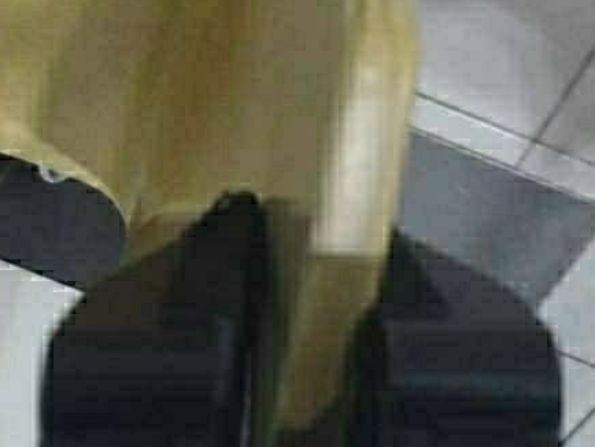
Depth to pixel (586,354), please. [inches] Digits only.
45.0
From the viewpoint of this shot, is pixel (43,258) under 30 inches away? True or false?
false
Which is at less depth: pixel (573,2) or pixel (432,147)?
pixel (573,2)
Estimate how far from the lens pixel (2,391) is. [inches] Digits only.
34.6
